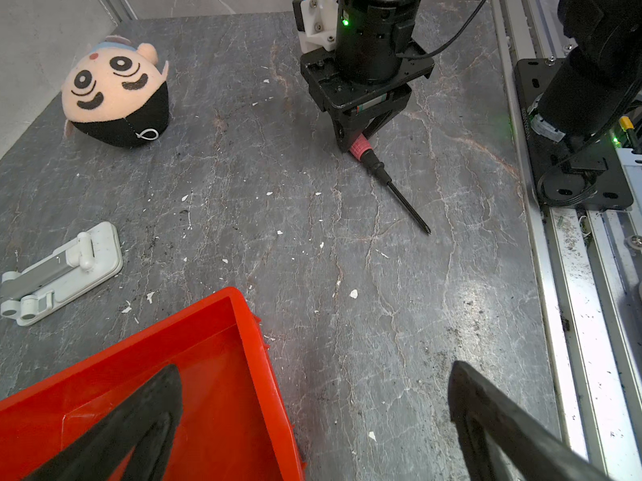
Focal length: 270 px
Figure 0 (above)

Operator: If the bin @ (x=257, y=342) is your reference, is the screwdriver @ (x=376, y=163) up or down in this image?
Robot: up
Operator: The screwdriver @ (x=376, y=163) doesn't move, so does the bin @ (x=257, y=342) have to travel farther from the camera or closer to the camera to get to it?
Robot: farther
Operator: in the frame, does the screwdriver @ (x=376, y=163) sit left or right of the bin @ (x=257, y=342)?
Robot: right
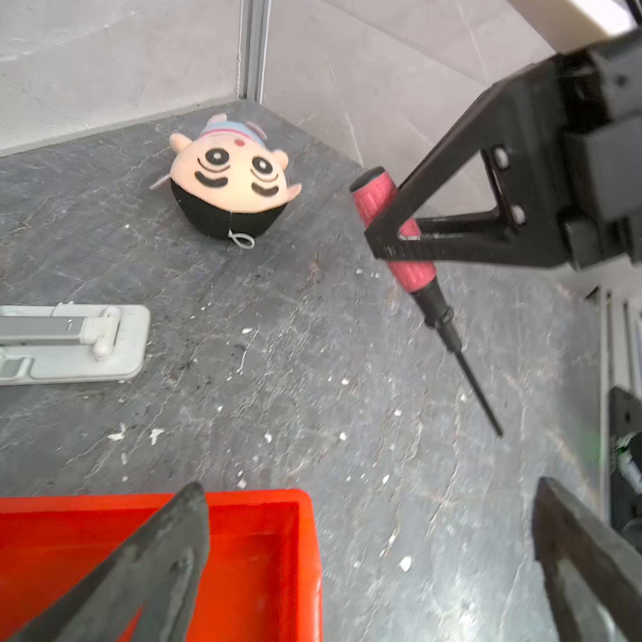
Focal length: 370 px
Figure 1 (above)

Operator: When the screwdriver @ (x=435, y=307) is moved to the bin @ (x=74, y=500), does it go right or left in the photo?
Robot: left
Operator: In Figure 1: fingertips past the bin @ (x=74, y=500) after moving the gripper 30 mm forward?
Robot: no
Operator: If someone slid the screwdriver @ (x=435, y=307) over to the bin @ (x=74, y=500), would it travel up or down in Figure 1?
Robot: down
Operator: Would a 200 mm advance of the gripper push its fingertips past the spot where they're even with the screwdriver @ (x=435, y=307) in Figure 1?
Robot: yes
